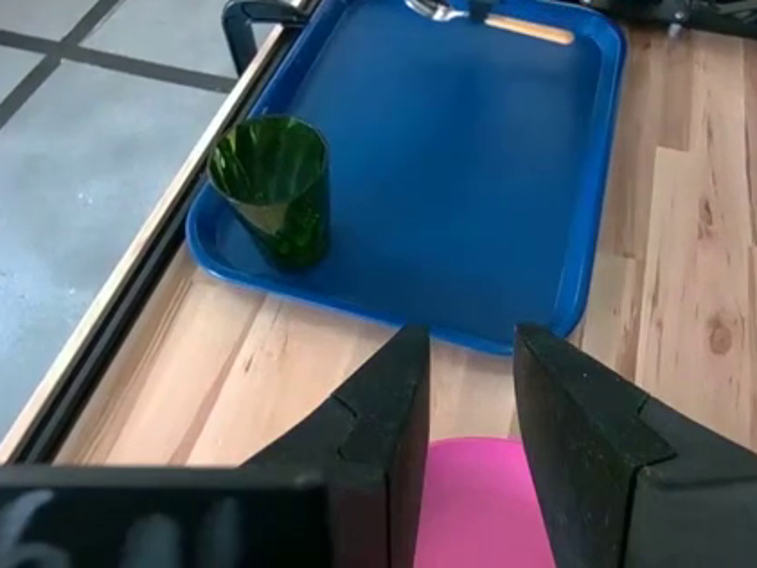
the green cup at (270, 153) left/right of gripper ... Left.
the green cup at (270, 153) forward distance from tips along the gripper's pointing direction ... 37.1 centimetres.
